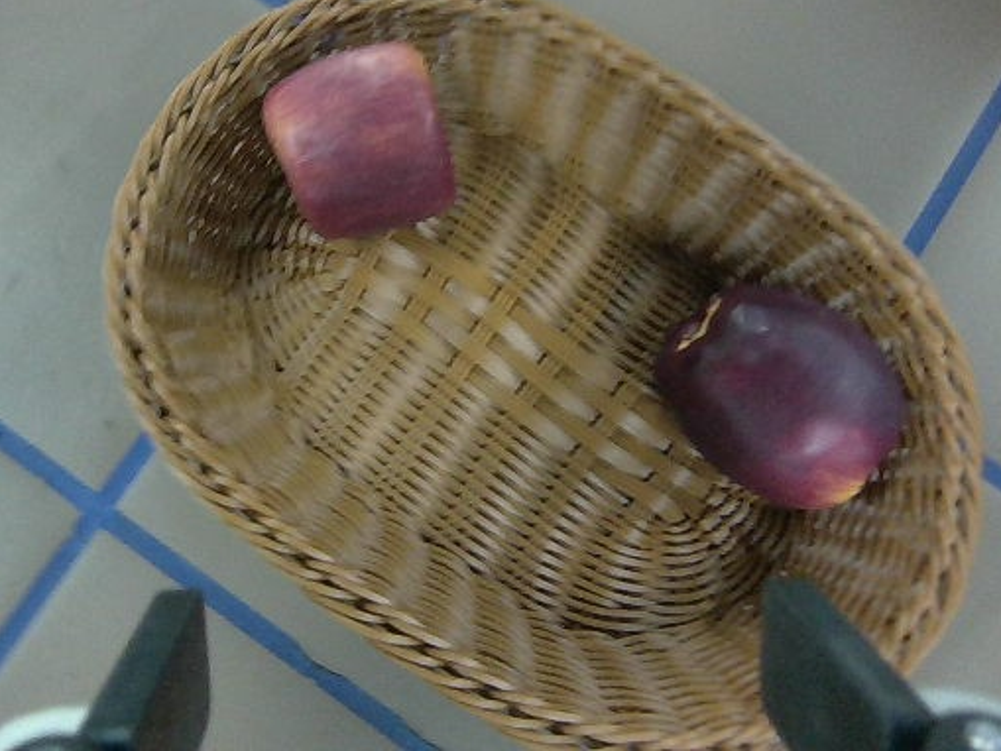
In the camera image, is it false that the dark fruit at <781, 388> isn't on the maroon apple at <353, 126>'s left?
No
Told to pick the object farther left in the photo, which should the robot choose: the maroon apple or the dark fruit at <781, 388>?
The maroon apple
